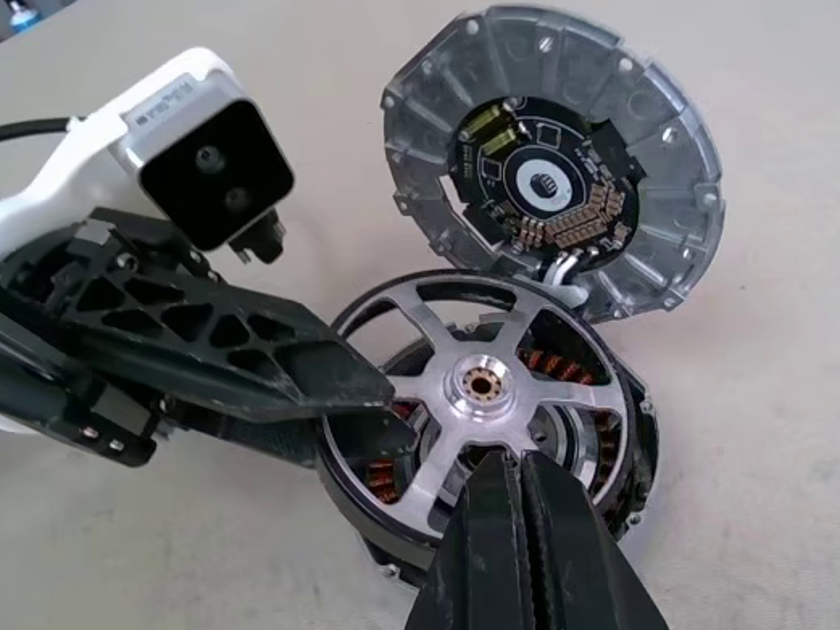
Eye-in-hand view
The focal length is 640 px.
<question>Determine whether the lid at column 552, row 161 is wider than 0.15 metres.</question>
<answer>no</answer>
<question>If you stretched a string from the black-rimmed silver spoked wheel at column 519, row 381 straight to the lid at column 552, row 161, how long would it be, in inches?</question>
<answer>2.2</answer>
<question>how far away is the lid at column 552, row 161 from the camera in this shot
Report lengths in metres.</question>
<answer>0.153</answer>
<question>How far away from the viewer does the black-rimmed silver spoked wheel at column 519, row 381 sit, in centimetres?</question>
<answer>14.2</answer>
